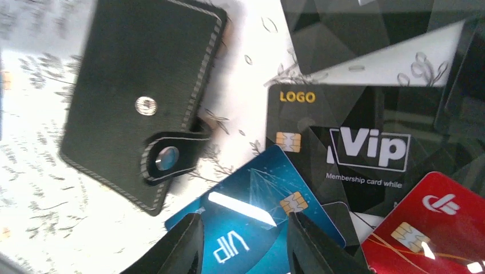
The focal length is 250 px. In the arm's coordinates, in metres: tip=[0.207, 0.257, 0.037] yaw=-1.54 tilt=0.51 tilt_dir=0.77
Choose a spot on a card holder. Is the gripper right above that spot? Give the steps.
Card holder: pixel (136, 134)
Spot straight below the gripper: (266, 206)
Gap right in the image ≈ -0.062 m
Gap up in the image ≈ 0.035 m
Image right, in the arm's axes = (cos(yaw), sin(yaw)) = (cos(-1.54), sin(-1.54)) = (0.031, -1.000)
Image up, in the arm's axes = (-sin(yaw), cos(yaw)) = (1.000, 0.031)
Move = gap right · image right + gap up · image up = -0.062 · (0.031, -1.000) + 0.035 · (1.000, 0.031) = (0.033, 0.063) m
Goal = tip + move = (0.207, 0.257) + (0.033, 0.063) = (0.240, 0.320) m
Distance to move = √(0.033² + 0.063²) = 0.071 m
Lined up (within 0.02 m)? 0.071 ≥ 0.02, so no
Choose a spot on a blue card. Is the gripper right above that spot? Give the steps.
Blue card: pixel (243, 206)
Spot straight below the gripper: (266, 206)
Gap right in the image ≈ -0.012 m
Gap up in the image ≈ -0.002 m
Image right, in the arm's axes = (cos(yaw), sin(yaw)) = (cos(-1.54), sin(-1.54)) = (0.031, -1.000)
Image up, in the arm's axes = (-sin(yaw), cos(yaw)) = (1.000, 0.031)
Move = gap right · image right + gap up · image up = -0.012 · (0.031, -1.000) + (-0.002) · (1.000, 0.031) = (-0.002, 0.012) m
Goal = tip + move = (0.207, 0.257) + (-0.002, 0.012) = (0.205, 0.269) m
Distance to move = √((-0.002)² + 0.012²) = 0.012 m
Lined up (within 0.02 m)? 0.012 < 0.02, so yes
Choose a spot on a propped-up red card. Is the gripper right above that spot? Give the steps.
Propped-up red card: pixel (426, 240)
Spot straight below the gripper: (266, 206)
Gap right in the image ≈ 0.064 m
Gap up in the image ≈ -0.006 m
Image right, in the arm's axes = (cos(yaw), sin(yaw)) = (cos(-1.54), sin(-1.54)) = (0.031, -1.000)
Image up, in the arm's axes = (-sin(yaw), cos(yaw)) = (1.000, 0.031)
Move = gap right · image right + gap up · image up = 0.064 · (0.031, -1.000) + (-0.006) · (1.000, 0.031) = (-0.004, -0.064) m
Goal = tip + move = (0.207, 0.257) + (-0.004, -0.064) = (0.203, 0.193) m
Distance to move = √((-0.004)² + (-0.064)²) = 0.064 m
Lined up (within 0.02 m)? 0.064 ≥ 0.02, so no
